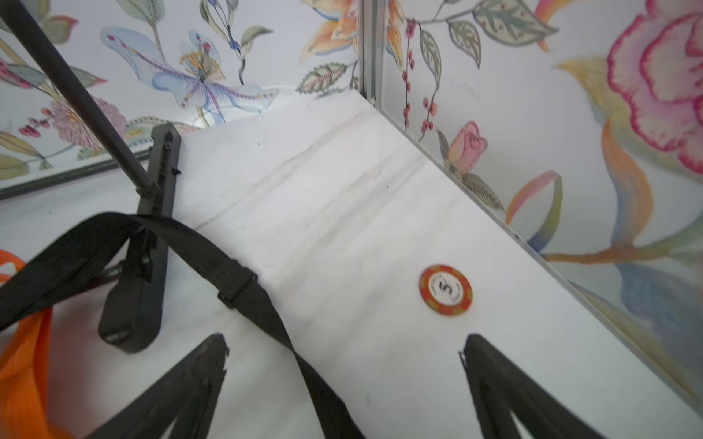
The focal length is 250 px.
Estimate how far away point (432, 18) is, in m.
0.31
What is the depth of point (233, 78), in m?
0.42
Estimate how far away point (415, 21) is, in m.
0.34
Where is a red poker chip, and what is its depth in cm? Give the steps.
Position in the image: (445, 289)
Opposite edges: (428, 306), (462, 273)
Apparent span = √((462 − 428)² + (306 − 273)²) = 47 px
Actual span ≈ 4.0 cm
Depth = focal length × actual span ÷ apparent span = 250 × 4.0 ÷ 47 = 21.3 cm
